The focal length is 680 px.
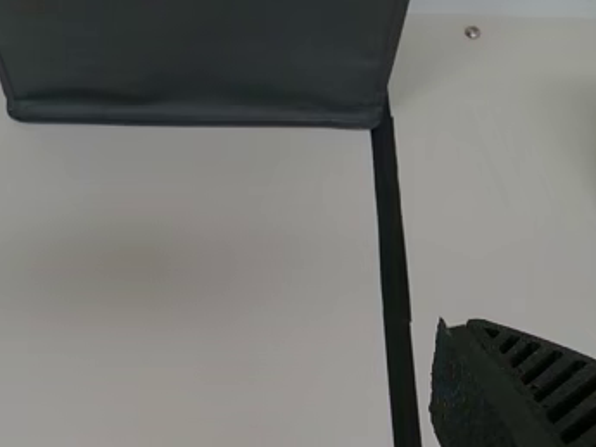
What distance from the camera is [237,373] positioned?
1.453ft

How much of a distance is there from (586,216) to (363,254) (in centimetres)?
17.6

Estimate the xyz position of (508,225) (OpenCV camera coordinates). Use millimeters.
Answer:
(157, 3, 522)

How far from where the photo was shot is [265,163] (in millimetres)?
533

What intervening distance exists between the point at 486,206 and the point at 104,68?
11.90 inches

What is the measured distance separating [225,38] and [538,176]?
262mm

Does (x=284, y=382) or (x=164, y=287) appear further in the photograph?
(x=164, y=287)

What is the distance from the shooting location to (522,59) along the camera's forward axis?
612 millimetres

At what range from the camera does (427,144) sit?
556 mm

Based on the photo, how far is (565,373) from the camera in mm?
96

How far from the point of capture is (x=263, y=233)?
500mm

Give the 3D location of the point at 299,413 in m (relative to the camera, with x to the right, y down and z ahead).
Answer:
(0.001, 0.123, 0.432)

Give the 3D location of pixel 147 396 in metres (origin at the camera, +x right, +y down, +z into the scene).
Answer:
(-0.098, 0.113, 0.429)

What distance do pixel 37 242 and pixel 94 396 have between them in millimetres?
126

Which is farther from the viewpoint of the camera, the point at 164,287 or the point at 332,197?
the point at 332,197

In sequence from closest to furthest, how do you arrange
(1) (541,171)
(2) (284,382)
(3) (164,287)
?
(2) (284,382)
(3) (164,287)
(1) (541,171)

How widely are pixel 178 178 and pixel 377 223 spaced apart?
15.4cm

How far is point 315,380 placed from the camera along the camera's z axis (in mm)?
445

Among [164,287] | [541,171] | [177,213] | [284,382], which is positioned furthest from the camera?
[541,171]

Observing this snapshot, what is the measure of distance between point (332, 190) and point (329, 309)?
0.326 ft

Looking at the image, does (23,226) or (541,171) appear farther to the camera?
(541,171)

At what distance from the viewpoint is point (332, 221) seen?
1.674 feet

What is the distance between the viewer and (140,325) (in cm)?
45.5
